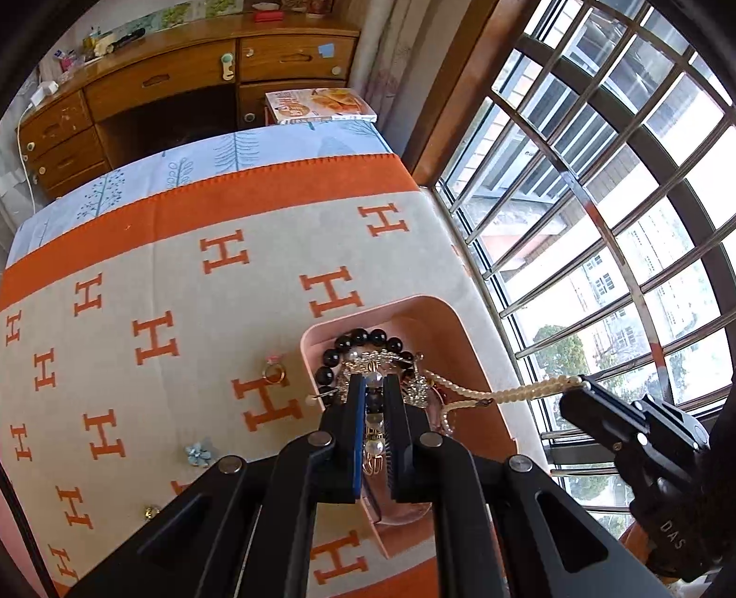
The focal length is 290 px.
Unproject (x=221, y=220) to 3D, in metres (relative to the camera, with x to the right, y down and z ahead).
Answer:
(-0.155, -0.084, 0.269)

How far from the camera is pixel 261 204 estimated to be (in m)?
0.288

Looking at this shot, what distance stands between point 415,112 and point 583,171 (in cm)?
51.1

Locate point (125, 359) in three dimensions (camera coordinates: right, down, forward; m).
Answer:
(-0.220, 0.051, 0.189)

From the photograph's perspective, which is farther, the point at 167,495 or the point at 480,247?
the point at 480,247

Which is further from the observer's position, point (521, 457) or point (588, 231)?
point (588, 231)

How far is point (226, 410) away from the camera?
0.651 feet

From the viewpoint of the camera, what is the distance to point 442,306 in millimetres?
235

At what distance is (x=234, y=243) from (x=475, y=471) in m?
0.275

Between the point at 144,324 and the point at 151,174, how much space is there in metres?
0.220

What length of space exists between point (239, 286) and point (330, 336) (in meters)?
0.099

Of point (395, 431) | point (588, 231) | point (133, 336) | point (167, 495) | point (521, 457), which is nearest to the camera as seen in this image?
point (521, 457)

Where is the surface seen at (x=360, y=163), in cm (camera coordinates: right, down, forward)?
(-1.0, -17.8, 35.0)

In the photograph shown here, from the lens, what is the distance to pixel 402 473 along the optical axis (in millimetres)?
71

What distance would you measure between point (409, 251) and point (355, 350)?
12.7 centimetres

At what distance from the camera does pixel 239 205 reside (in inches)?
11.12

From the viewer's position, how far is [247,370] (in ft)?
0.710

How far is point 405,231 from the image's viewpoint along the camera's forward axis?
314mm

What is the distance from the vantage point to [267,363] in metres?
0.223

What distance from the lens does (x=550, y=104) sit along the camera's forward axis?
43.9 centimetres

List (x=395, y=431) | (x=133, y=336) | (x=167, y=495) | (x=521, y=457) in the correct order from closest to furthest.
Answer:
(x=521, y=457) → (x=395, y=431) → (x=167, y=495) → (x=133, y=336)

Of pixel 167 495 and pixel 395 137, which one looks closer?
pixel 167 495

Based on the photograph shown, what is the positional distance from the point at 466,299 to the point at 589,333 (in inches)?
15.58
